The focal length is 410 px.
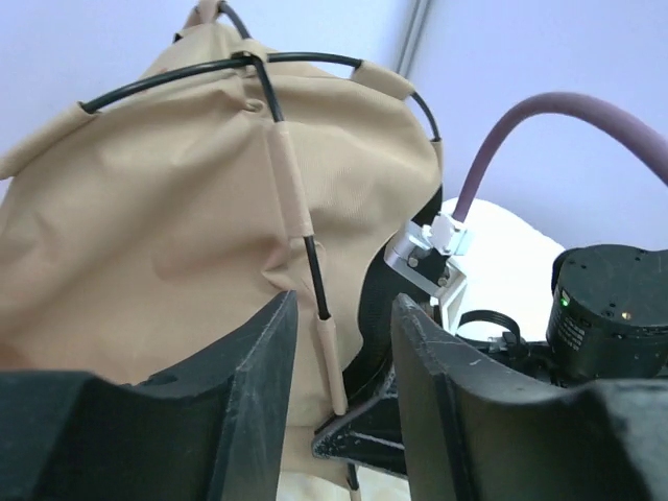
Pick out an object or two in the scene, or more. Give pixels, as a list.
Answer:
- pole [311,266]

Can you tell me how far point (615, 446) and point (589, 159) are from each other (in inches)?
30.34

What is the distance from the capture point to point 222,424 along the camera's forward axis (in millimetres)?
61

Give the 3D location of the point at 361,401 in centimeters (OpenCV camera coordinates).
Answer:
(1.5, 10.0, 27.1)

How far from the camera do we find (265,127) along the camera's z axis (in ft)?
0.810

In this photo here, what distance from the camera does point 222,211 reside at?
25.6cm

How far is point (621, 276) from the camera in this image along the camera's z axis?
196 millimetres

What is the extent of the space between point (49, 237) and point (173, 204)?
0.265 ft

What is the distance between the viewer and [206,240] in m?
0.261

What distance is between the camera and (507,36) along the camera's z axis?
70.9 centimetres

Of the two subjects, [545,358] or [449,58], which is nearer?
[545,358]

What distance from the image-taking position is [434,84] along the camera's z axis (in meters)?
0.843

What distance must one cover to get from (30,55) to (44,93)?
45 mm

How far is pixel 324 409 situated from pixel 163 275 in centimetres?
14.3

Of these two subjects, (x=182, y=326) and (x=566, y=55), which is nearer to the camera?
(x=182, y=326)

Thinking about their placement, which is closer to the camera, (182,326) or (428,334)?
(428,334)

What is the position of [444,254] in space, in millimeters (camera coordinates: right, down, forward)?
(58, 2, 226)

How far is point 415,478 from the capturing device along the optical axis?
9.3 cm
